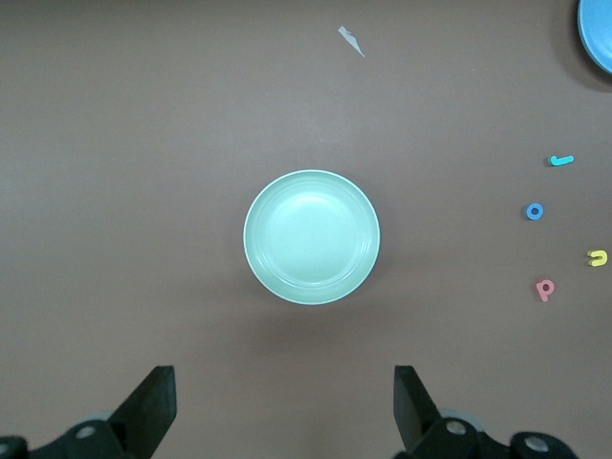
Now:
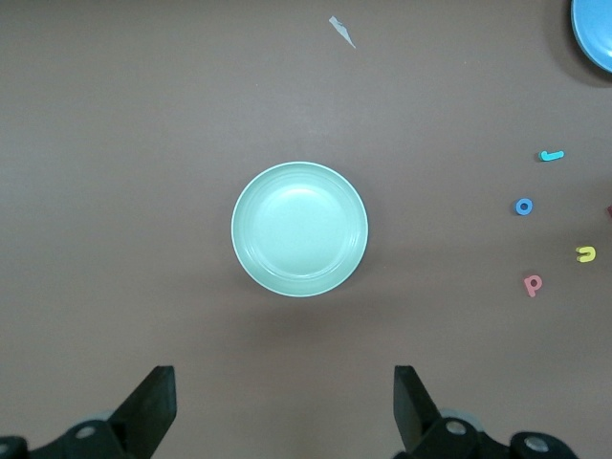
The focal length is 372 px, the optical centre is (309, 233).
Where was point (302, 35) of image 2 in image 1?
[312, 45]
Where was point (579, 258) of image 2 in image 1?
[590, 262]
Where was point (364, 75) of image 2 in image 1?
[374, 83]
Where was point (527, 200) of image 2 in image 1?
[537, 205]
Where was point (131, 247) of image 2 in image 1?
[143, 256]
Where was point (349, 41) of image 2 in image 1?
[358, 50]
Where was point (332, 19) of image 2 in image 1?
[341, 29]
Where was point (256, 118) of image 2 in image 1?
[267, 127]
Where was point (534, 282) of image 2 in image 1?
[546, 287]
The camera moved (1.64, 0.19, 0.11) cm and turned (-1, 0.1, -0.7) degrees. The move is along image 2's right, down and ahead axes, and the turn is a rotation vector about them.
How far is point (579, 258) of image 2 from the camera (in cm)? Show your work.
In image 1: (590, 262)
Lens distortion: small
Corrected for the turn = (590, 262) rotated by (1, -0.1, 0.7) degrees = (588, 259)
Shift in x = 588 - 579 = 9 px, too small to triangulate
Depth by eye ~ 56.0 cm
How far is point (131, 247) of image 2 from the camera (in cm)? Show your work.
In image 1: (143, 256)
Lens distortion: small
Corrected for the turn = (143, 256) rotated by (1, -0.1, 0.7) degrees = (142, 247)
Shift in x = 142 - 131 = 11 px
Pixels from centre = 142 - 309 = -167 px
Depth = (focal length * move right - pixels from centre * move ahead) / shift = (372 * 1.64 - (-167) * 0.11) / 11 = (610.08 - (-18.37)) / 11 = 628.45 / 11 = 57.1 cm
